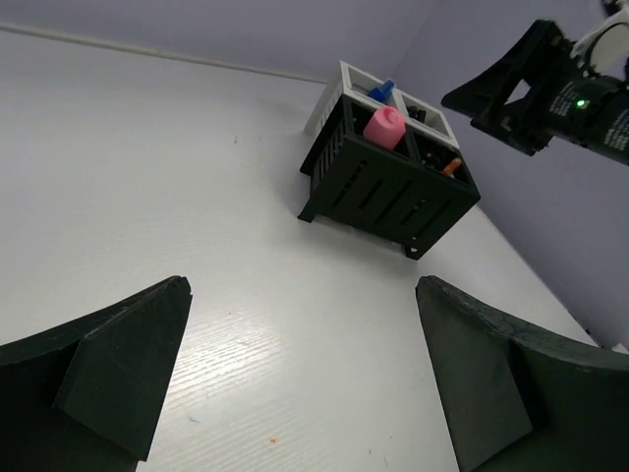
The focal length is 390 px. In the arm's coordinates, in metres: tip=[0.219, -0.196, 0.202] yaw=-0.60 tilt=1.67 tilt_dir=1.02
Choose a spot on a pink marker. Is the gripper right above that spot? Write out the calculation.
Pink marker: at (385, 128)
Going straight down, the gripper lands at: (192, 441)
Gap right in the picture: about 0.116 m
Gap up in the picture: about 0.300 m
Picture right, in the arm's axes = (cos(yaw), sin(yaw)) = (cos(-0.60), sin(-0.60)) = (0.825, -0.565)
Picture up, in the arm's axes = (-sin(yaw), cos(yaw)) = (0.565, 0.825)
Move = gap right * picture right + gap up * picture up = 0.116 * (0.825, -0.565) + 0.300 * (0.565, 0.825) = (0.265, 0.182) m
New position = tip + move = (0.219, -0.196) + (0.265, 0.182) = (0.484, -0.014) m
Distance to move = sqrt(0.265^2 + 0.182^2) = 0.321 m
Lined up (within 0.02 m)? 0.321 >= 0.02, so no
